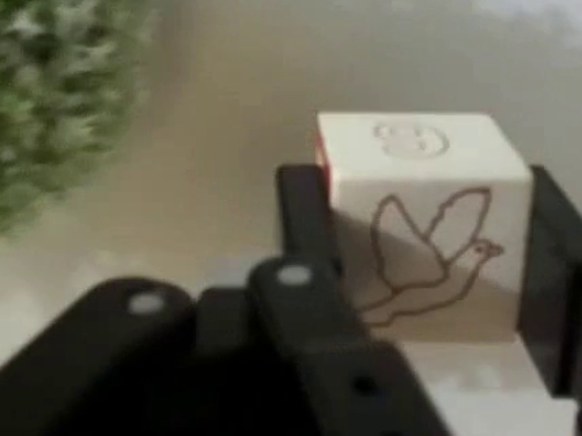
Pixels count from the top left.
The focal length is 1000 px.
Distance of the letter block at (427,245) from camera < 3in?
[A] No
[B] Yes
A

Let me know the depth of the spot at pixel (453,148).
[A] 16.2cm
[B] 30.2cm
A

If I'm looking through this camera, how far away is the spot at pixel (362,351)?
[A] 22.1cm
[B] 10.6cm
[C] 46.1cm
B

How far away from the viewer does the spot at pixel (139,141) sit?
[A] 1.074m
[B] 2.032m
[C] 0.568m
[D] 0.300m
D

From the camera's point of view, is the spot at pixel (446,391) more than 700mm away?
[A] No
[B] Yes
A

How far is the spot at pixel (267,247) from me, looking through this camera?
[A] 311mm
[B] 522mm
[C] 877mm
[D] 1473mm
A

